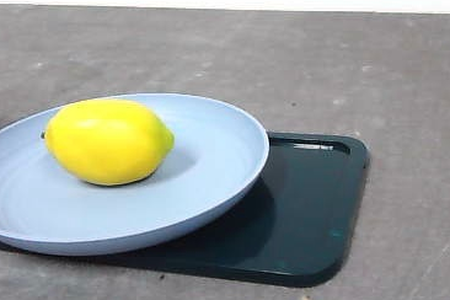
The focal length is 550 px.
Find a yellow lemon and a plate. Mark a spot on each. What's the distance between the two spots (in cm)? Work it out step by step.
Yellow lemon: pixel (105, 140), depth ≈ 34.1 cm
Plate: pixel (9, 187), depth ≈ 36.5 cm
Offset in the image plane ≈ 7.6 cm
Depth offset = 36.5 - 34.1 = 2.4 cm
Distance = sqrt(offset in the image plane^2 + depth offset^2) = sqrt(7.6^2 + 2.4^2) = 8.0 cm
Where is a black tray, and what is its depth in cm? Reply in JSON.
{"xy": [285, 236], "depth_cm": 33.0}
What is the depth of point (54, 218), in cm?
34.3
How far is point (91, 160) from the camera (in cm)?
34.6
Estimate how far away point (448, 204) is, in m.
0.358
